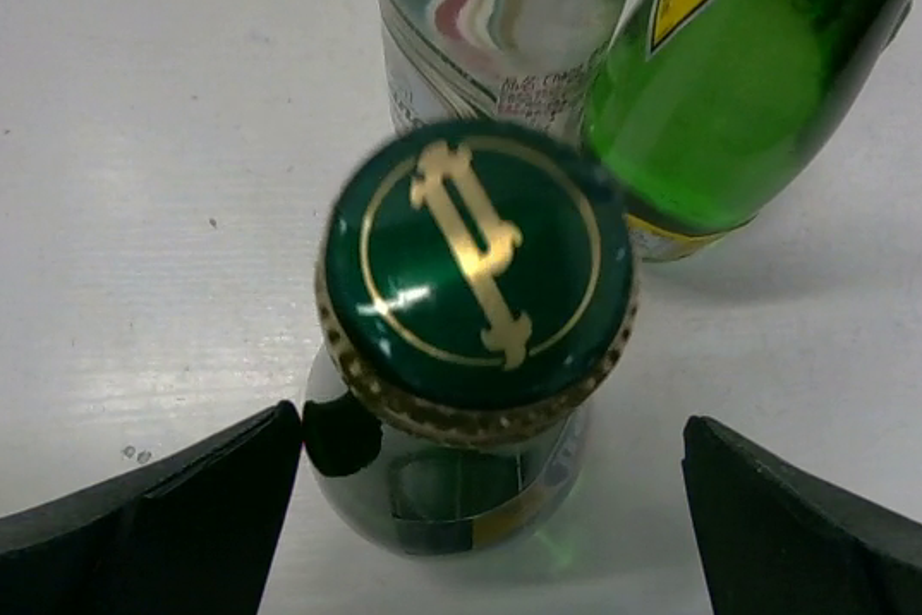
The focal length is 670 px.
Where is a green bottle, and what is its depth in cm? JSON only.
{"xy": [746, 52], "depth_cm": 14.9}
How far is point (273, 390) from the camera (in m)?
0.224
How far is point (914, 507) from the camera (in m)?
0.244
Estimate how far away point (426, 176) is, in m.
0.087
